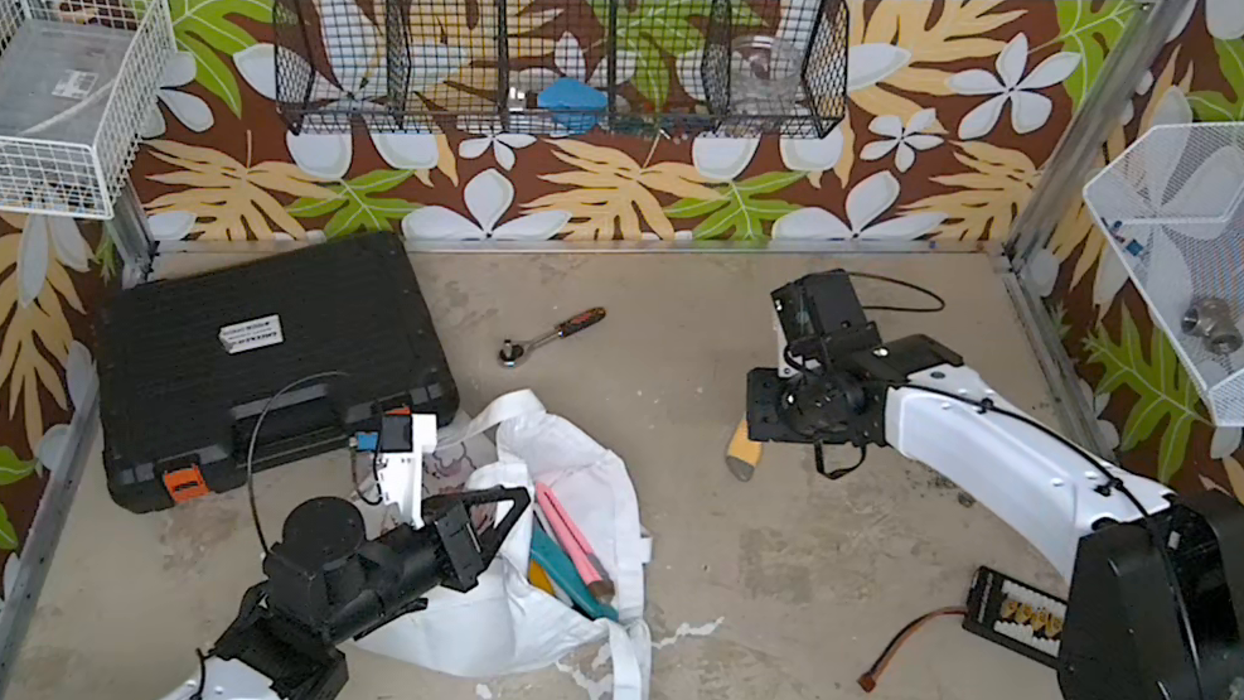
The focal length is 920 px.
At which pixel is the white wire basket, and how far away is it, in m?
(37, 87), 0.865 m
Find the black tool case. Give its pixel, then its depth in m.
(217, 371), 1.022 m
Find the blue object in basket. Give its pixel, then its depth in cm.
(576, 105), 96.1 cm
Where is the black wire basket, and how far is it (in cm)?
(403, 53), 100.5 cm
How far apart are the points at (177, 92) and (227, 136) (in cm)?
7.6
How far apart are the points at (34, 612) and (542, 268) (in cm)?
69.4
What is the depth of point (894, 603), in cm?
92.7
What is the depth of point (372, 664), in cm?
87.7
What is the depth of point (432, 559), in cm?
71.7
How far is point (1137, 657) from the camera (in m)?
0.471
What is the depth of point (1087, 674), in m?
0.501
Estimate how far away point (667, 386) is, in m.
1.085
